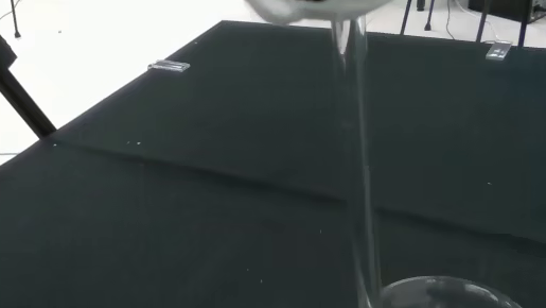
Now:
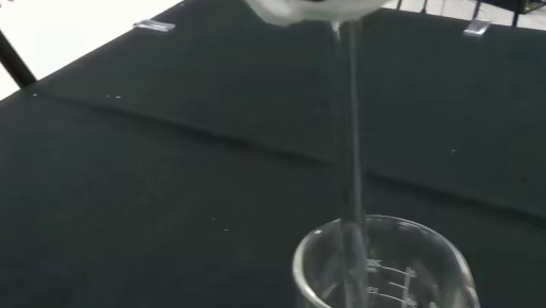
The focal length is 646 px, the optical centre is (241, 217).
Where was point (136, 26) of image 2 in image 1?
[151, 67]
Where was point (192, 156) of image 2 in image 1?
[218, 203]
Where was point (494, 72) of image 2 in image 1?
[521, 98]
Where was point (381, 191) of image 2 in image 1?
[418, 232]
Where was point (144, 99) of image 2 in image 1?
[165, 144]
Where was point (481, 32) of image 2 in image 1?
[502, 56]
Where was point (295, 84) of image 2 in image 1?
[317, 120]
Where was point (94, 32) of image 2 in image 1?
[101, 65]
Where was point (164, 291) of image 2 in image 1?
out of view
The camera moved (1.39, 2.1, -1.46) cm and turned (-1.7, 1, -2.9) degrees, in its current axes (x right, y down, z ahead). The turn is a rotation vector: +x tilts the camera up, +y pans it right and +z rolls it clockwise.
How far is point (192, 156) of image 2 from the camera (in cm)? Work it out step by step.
Match in image 1: (218, 203)
Lens distortion: small
Without the rotation = (218, 203) rotated by (1.7, -1, 2.9) degrees = (208, 182)
Shift in y = 182 − 156 = 26 px
Pixels from centre = 182 − 217 = -35 px
Depth = (focal length × move down − pixels from centre × move ahead) / shift = (646 × 2.1 − (-35) × (-1.46)) / 26 = (1356.6 − 51.1) / 26 = 1305.5 / 26 = 50.2 cm
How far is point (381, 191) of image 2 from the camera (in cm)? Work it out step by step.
Match in image 1: (418, 232)
Lens distortion: small
Without the rotation = (418, 232) rotated by (1.7, -1, 2.9) degrees = (405, 221)
Shift in y = 221 − 191 = 30 px
Pixels from centre = 221 − 217 = 4 px
Depth = (focal length × move down − pixels from centre × move ahead) / shift = (646 × 2.1 − 4 × (-1.46)) / 30 = (1356.6 − (-5.84)) / 30 = 1362.44 / 30 = 45.4 cm
